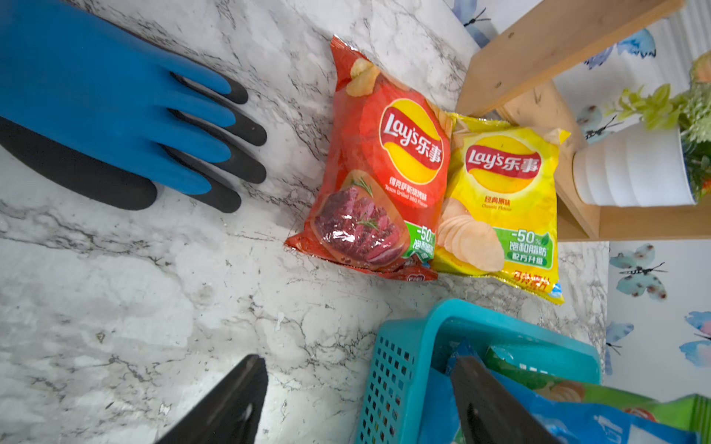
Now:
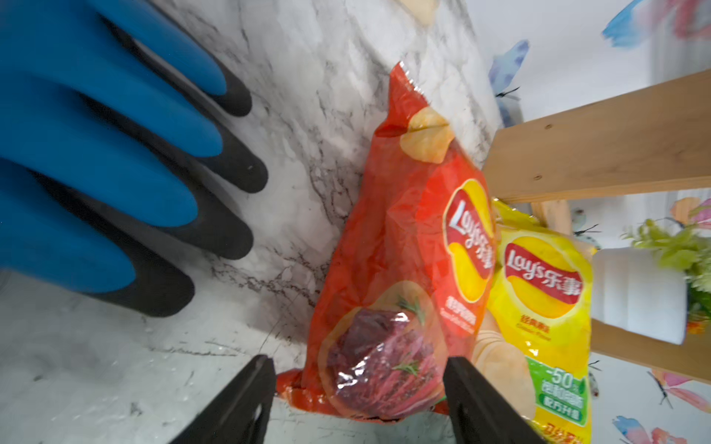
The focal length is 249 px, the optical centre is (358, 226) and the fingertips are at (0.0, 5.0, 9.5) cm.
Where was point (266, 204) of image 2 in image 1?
[271, 153]
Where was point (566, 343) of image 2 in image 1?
[527, 210]
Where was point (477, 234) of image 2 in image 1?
[414, 136]
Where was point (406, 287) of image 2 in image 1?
[355, 173]
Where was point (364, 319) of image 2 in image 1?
[333, 196]
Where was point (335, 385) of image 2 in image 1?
[320, 232]
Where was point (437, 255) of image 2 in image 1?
[375, 152]
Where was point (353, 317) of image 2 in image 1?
[327, 198]
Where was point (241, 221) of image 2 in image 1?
[258, 162]
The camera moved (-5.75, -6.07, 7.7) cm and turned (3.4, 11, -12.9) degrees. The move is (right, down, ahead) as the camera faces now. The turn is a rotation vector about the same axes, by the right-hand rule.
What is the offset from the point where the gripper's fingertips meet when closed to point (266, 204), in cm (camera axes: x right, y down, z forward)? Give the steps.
Same point in image 1: (271, 153)
Lens distortion: small, but non-square pixels can throw off triangulation
Estimated depth ≈ 14.2 cm
Right of the camera ≈ -5.3 cm
Down from the camera ≈ -1.1 cm
From the fingertips = (right, down, depth) − fingertips = (-5.3, -1.1, 14.2) − (0.0, 5.0, 9.5) = (-5.3, -6.1, 4.7) cm
Between the fingers? no
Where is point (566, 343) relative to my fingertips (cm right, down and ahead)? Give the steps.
Same point in image 1: (527, 210)
Lens distortion: small
With the camera's turn undone = (527, 210) rotated by (-3.4, -11, 12.9) degrees = (463, 255)
Shift in x = 463 − 566 = -103 px
Pixels from centre = 463 − 358 = 105 px
Depth = (focal length × move right − pixels from centre × move ahead) ÷ shift = (249 × (-5.75) − 105 × 7.7) ÷ (-103) = (-1431.75 − 808.5) ÷ (-103) = -2240.25 ÷ (-103) = 21.8 cm
Right of the camera ≈ 18.2 cm
Down from the camera ≈ 9.6 cm
From the fingertips = (right, down, depth) − fingertips = (18.2, 9.6, 21.8) − (0.0, 5.0, 9.5) = (18.2, 4.6, 12.3) cm
Between the fingers? no
